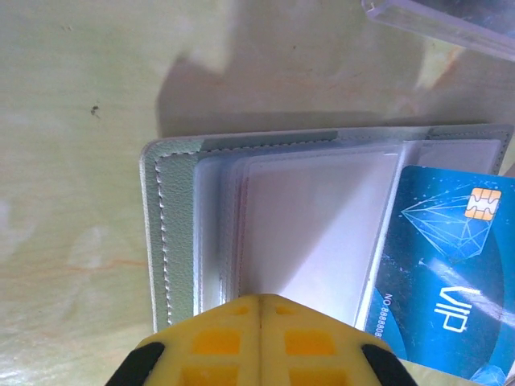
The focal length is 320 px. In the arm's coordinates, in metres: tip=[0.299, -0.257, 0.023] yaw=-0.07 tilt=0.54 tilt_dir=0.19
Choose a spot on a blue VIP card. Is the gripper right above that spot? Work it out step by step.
Blue VIP card: pixel (442, 307)
Where the gripper would land: (261, 291)
Gap right in the picture ≈ 0.060 m
Gap up in the picture ≈ -0.015 m
Picture right, in the arm's axes = (cos(yaw), sin(yaw)) = (cos(-0.07), sin(-0.07)) = (0.998, -0.070)
Picture up, in the arm's axes = (-sin(yaw), cos(yaw)) = (0.070, 0.998)
Move = gap right × picture right + gap up × picture up = 0.060 × (0.998, -0.070) + (-0.015) × (0.070, 0.998) = (0.059, -0.019) m
New position = tip + move = (0.299, -0.257) + (0.059, -0.019) = (0.358, -0.276) m
Distance to move = √(0.059² + (-0.019)²) = 0.062 m
Lined up (within 0.02 m)? 0.062 ≥ 0.02, so no
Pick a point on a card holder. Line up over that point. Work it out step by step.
Card holder: pixel (282, 213)
Where the gripper would land: (261, 291)
Gap right in the picture ≈ 0.005 m
Gap up in the picture ≈ 0.025 m
Picture right, in the arm's axes = (cos(yaw), sin(yaw)) = (cos(-0.07), sin(-0.07)) = (0.998, -0.070)
Picture up, in the arm's axes = (-sin(yaw), cos(yaw)) = (0.070, 0.998)
Move = gap right × picture right + gap up × picture up = 0.005 × (0.998, -0.070) + 0.025 × (0.070, 0.998) = (0.007, 0.025) m
New position = tip + move = (0.299, -0.257) + (0.007, 0.025) = (0.306, -0.232) m
Distance to move = √(0.007² + 0.025²) = 0.026 m
Lined up before the move (within 0.02 m)? 0.026 ≥ 0.02, so no
